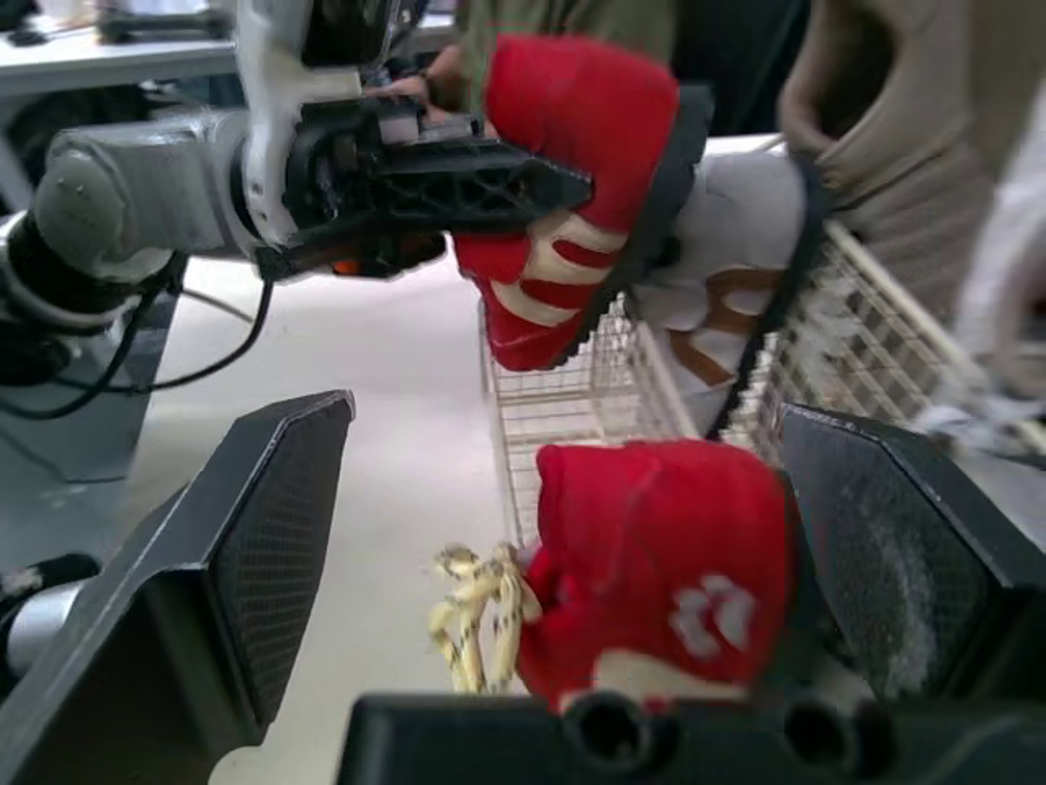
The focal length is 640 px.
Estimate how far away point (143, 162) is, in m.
0.251
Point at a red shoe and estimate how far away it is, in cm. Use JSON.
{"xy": [600, 110], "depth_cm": 18.4}
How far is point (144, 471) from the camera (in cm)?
36.3
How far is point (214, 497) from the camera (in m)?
0.067
